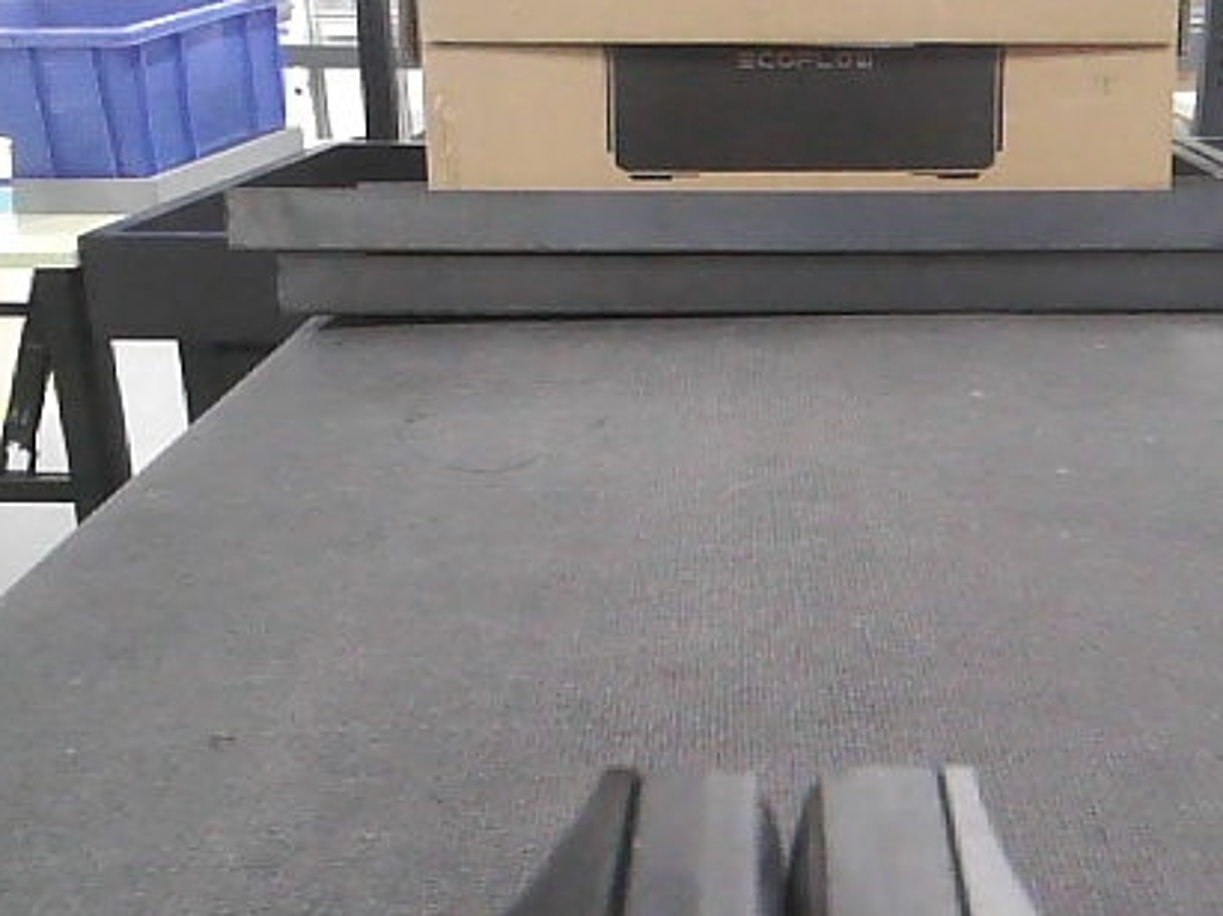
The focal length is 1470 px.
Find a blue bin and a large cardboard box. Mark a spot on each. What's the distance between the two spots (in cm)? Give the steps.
Blue bin: pixel (55, 72), depth: about 140.6 cm
Large cardboard box: pixel (798, 1), depth: about 87.8 cm
Gap across the image: about 69.5 cm
Depth gap = 140.6 - 87.8 = 52.8 cm
Distance = sqrt(gap across the image^2 + depth gap^2) = sqrt(69.5^2 + 52.8^2) = 87.3 cm
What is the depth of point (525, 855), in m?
0.390
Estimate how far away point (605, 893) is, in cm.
9.4
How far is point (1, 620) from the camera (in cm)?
53.8
